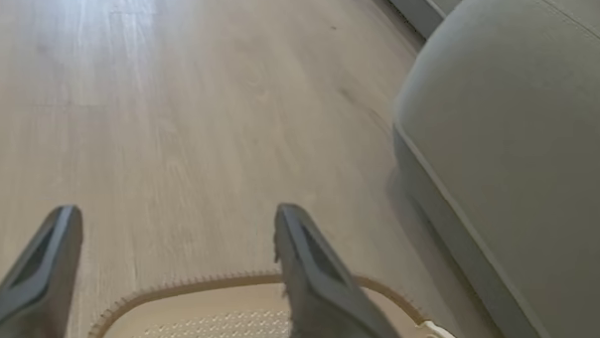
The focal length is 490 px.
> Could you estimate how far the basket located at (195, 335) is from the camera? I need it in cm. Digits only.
42.9
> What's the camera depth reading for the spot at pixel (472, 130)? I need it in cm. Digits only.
58.1
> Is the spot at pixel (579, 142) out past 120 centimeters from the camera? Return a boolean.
false
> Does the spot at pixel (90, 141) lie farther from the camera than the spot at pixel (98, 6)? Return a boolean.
false
